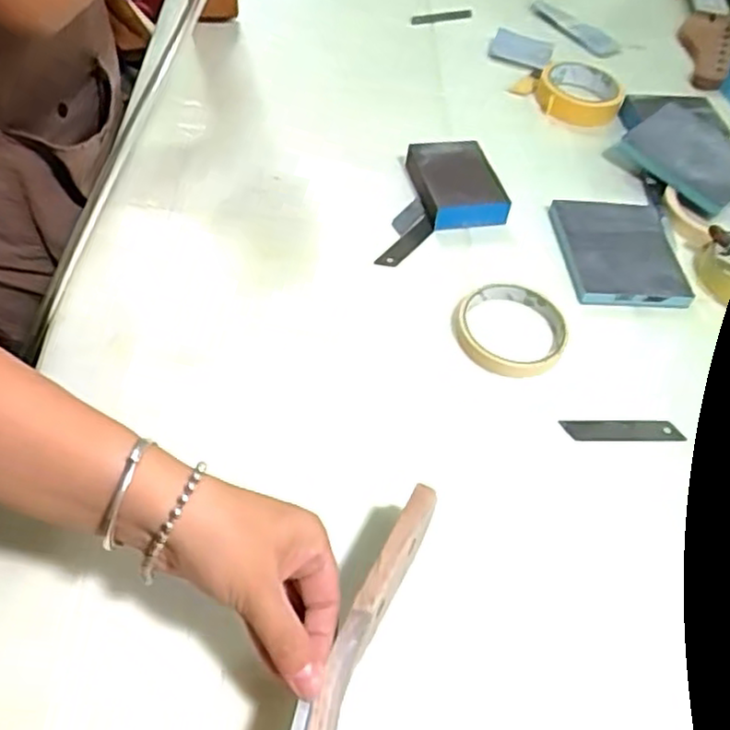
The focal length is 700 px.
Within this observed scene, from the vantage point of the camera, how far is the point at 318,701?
32.1cm

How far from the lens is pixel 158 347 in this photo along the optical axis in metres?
0.51

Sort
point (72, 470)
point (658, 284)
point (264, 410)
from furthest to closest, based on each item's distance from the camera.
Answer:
point (658, 284)
point (264, 410)
point (72, 470)

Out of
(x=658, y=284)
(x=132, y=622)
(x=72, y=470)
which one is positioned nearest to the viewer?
(x=72, y=470)

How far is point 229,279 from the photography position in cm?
56.8

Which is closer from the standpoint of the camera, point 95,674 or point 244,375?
point 95,674

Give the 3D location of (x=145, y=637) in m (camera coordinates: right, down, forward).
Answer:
(-0.123, 0.152, 0.391)

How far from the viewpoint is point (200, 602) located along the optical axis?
1.324ft

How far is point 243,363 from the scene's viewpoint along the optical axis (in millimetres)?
520

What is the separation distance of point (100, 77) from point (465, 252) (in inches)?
14.01

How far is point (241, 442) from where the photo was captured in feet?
1.67

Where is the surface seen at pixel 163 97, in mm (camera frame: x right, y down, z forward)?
(-197, -261, 684)

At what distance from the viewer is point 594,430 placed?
50.2 cm

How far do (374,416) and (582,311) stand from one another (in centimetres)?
19.7

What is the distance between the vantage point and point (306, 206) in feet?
2.08

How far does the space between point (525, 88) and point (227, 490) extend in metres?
0.61

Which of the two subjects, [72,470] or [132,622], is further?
[132,622]

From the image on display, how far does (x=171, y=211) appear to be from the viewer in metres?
0.61

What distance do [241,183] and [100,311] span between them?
0.644 feet

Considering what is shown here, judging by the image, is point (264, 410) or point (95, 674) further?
point (264, 410)

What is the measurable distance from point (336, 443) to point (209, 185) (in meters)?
0.27

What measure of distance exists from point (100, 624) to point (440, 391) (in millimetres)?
275

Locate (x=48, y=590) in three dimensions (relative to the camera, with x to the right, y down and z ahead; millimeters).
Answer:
(-180, 128, 399)
